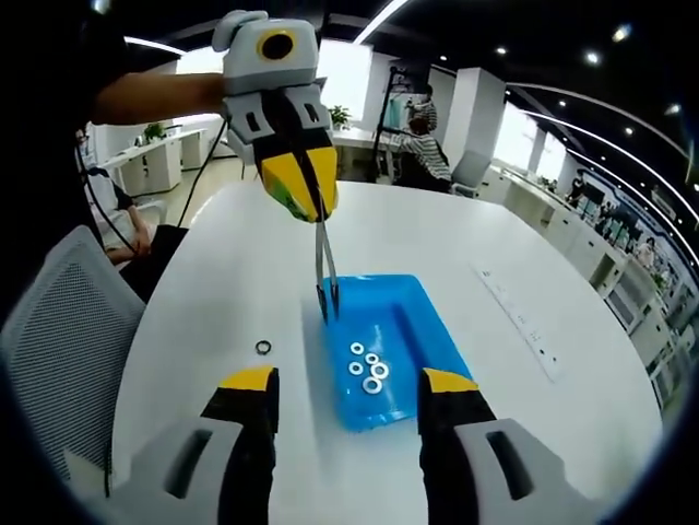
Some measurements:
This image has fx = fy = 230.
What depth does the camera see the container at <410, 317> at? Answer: About 28.7cm
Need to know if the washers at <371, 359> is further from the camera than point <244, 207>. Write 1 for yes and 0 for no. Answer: 0
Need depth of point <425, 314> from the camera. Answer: About 25.9cm
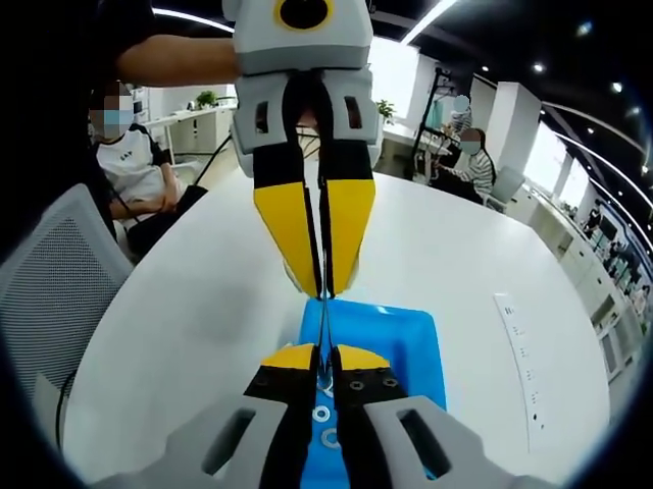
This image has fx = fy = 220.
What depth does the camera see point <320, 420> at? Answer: About 14.1cm
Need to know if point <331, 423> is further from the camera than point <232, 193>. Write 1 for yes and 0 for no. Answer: 0
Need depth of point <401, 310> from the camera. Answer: About 18.8cm
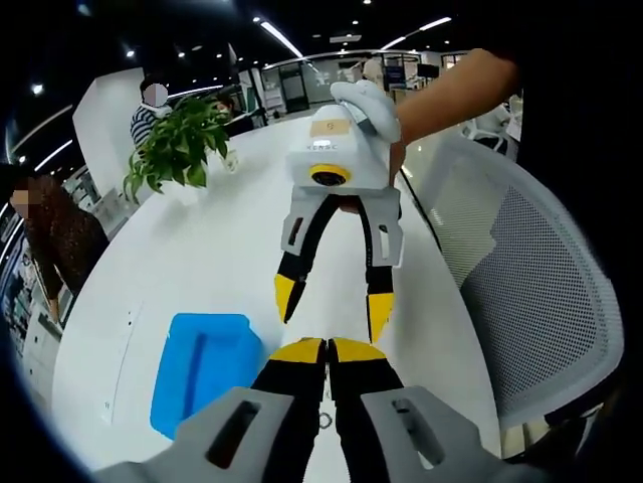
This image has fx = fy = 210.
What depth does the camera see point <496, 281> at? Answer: About 21.7cm
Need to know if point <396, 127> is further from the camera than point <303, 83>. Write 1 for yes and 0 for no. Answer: 0
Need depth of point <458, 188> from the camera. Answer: About 30.9cm
